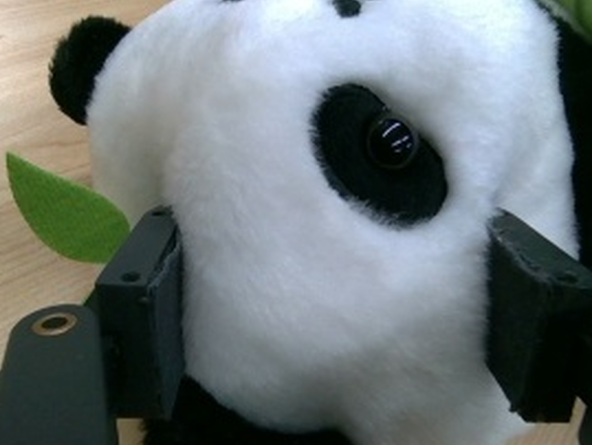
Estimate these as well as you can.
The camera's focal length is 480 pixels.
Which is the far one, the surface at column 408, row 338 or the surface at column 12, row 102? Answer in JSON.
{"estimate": "surface at column 12, row 102"}
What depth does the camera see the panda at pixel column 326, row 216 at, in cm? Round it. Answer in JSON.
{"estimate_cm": 7}
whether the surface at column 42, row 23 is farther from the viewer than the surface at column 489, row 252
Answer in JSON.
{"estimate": true}
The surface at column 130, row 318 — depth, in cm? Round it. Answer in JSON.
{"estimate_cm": 7}
